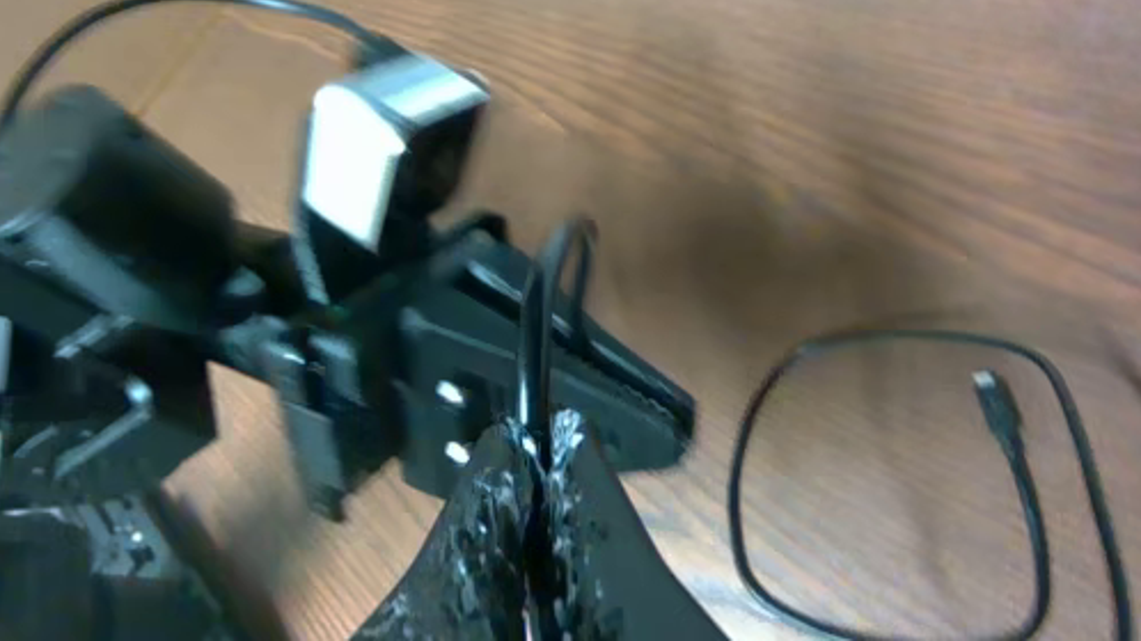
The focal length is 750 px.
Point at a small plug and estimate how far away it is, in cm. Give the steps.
Pixel: (993, 390)
Edge pixels: (986, 371), (1017, 455)
Size in the image = √((1017 − 986)² + (455 − 371)²) = 90 px
True size ≈ 3.7 cm
Depth = focal length × true size ÷ size in the image = 750 × 3.7 ÷ 90 = 30.8 cm
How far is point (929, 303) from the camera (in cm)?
35.8
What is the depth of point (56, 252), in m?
0.21
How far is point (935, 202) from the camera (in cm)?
37.8
